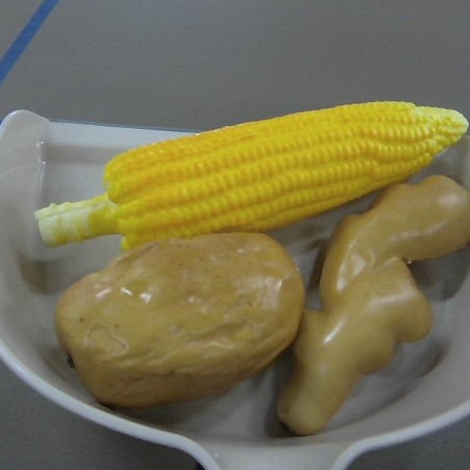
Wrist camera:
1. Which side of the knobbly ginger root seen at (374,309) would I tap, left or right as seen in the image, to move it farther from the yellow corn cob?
Left
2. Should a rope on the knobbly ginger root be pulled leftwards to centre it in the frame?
Yes
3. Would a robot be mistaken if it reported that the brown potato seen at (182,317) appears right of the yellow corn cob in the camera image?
Yes
